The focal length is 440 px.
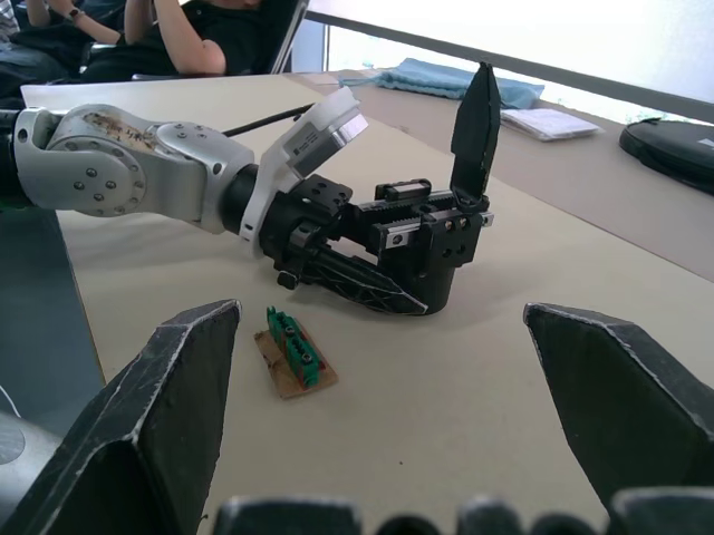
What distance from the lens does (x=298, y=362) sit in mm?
216

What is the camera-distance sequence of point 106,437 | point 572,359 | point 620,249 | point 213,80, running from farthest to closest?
1. point 213,80
2. point 620,249
3. point 572,359
4. point 106,437

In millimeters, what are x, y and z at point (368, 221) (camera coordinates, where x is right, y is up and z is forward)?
(6, 27, 254)

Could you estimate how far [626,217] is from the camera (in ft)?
1.369

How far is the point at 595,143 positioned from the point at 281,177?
1.780 ft

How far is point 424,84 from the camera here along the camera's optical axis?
0.755 m

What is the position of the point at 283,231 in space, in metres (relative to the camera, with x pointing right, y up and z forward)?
(-0.044, 0.022, 0.256)

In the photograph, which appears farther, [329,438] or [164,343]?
[329,438]

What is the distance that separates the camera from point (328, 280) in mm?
260

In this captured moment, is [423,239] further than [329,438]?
Yes

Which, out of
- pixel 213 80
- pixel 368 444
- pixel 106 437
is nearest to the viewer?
pixel 106 437

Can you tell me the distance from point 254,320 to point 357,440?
0.312 feet

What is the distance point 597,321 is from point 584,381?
0.012m

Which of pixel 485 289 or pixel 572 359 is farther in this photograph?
pixel 485 289

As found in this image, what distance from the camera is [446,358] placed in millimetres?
239

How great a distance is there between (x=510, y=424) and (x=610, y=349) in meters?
0.148

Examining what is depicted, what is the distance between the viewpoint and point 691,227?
41.3 centimetres

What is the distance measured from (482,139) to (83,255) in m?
0.261

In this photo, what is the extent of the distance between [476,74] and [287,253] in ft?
0.463

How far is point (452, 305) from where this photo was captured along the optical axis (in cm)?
27.9

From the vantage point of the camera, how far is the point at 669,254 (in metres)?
0.364

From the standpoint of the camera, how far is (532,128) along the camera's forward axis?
23.99 inches

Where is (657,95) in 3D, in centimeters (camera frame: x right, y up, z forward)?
(54.8, 32.1, 80.0)
